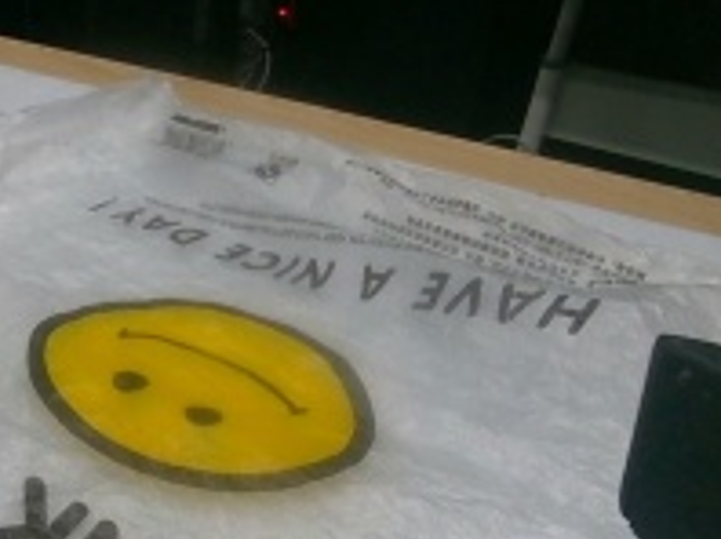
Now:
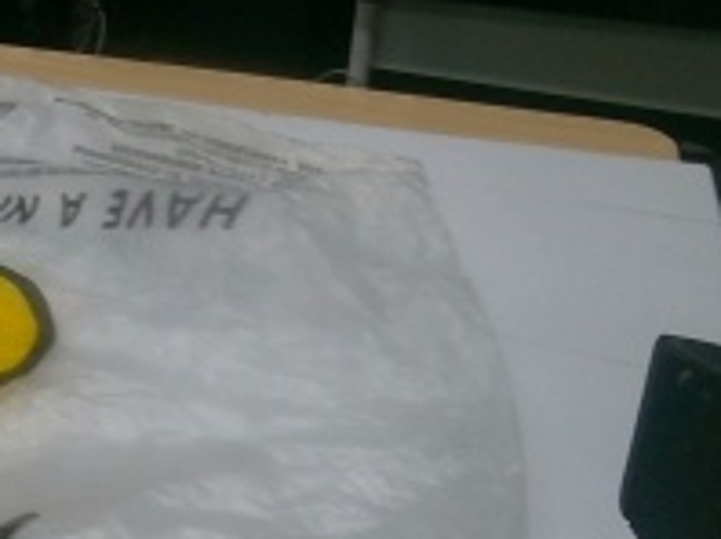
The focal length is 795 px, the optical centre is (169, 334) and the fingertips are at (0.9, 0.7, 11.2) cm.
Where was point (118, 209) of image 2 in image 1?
[434, 291]
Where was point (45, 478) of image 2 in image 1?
out of view
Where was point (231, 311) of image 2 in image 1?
[572, 423]
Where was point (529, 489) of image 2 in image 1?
out of view
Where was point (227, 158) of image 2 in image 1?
[536, 248]
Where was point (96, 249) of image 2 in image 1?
[404, 330]
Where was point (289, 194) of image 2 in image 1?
[646, 306]
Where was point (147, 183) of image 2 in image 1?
[466, 268]
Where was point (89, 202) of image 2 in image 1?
[398, 278]
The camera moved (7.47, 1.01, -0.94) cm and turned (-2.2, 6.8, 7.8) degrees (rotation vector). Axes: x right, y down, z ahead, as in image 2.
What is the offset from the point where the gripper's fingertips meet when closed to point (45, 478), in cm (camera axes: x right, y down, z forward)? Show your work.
Match in image 1: out of view, so can't triangulate
Depth by eye ≈ 21.6 cm
Right of the camera = (x - centre x) × depth / focal length = (45 - 169) × 21.6 / 795 = -3.4 cm
Down from the camera = (y - centre y) × depth / focal length = (478 - 334) × 21.6 / 795 = 3.9 cm
From the fingertips = (right, down, depth) - fingertips = (-3.4, 3.9, 21.6) - (0.9, 0.7, 11.2) = (-4.3, 3.2, 10.4) cm
Between the fingers? no
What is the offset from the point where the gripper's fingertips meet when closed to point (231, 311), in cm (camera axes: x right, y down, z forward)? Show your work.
Match in image 1: (572, 423)
Lens distortion: small
With the camera's turn undone = (572, 423) rotated by (2.2, -6.8, -7.8) degrees = (465, 342)
Disparity in x = 465 - 231 = 234 px
Pixels from centre = 465 - 169 = 296 px
Depth = (focal length × move right - pixels from centre × move ahead) / disparity = (795 × 7.47 - 296 × (-0.94)) / 234 = (5938.65 - (-278.24)) / 234 = 6216.89 / 234 = 26.6 cm
Right of the camera = (x - centre x) × depth / focal length = (231 - 169) × 26.6 / 795 = 2.1 cm
Down from the camera = (y - centre y) × depth / focal length = (311 - 334) × 26.6 / 795 = -0.8 cm
From the fingertips = (right, down, depth) - fingertips = (2.1, -0.8, 26.6) - (0.9, 0.7, 11.2) = (1.2, -1.5, 15.4) cm
Between the fingers? no
